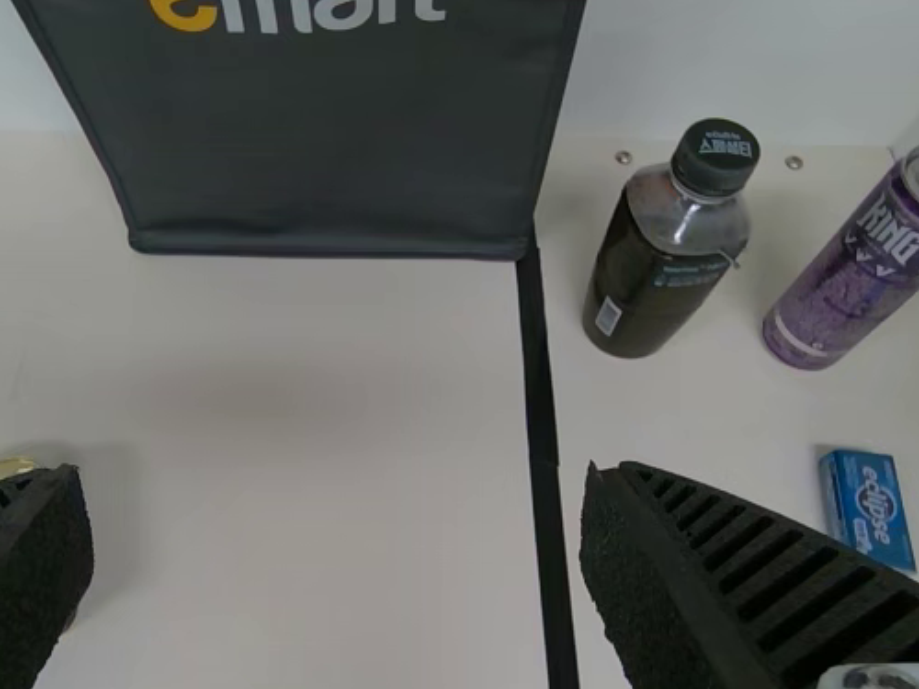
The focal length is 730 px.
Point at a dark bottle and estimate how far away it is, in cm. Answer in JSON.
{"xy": [677, 232], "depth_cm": 39.6}
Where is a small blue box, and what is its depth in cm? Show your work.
Position in the image: (861, 489)
Endpoints: (830, 519), (904, 504)
Size in the image = sqrt((904 - 830)^2 + (519 - 504)^2) = 76 px
Actual size: about 4.5 cm
Depth = focal length * actual size / size in the image = 730 * 4.5 / 76 = 43.2 cm
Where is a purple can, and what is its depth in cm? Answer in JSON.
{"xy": [910, 226], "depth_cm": 38.1}
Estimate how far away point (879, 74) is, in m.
0.55
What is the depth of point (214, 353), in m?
0.51
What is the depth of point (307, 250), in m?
0.54
